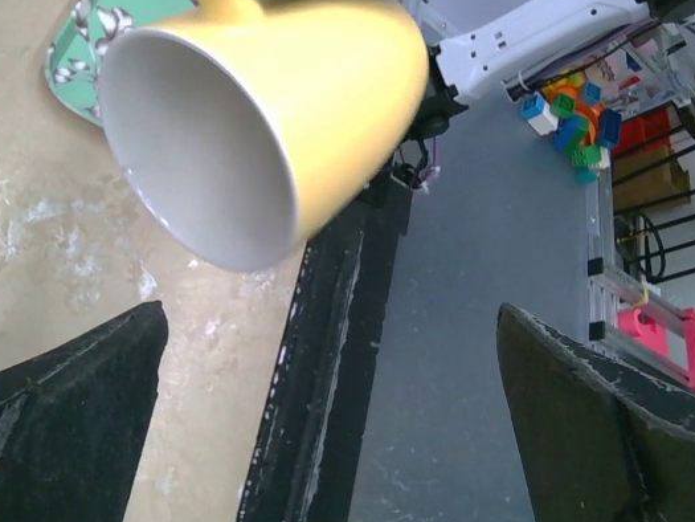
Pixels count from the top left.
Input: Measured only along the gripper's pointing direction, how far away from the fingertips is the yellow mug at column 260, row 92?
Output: 3.7 centimetres
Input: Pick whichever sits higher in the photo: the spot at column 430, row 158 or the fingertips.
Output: the spot at column 430, row 158
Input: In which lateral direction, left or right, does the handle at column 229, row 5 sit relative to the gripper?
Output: left
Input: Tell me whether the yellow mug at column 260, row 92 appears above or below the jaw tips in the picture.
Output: above
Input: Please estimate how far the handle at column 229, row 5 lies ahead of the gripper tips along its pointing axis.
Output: 5.7 centimetres
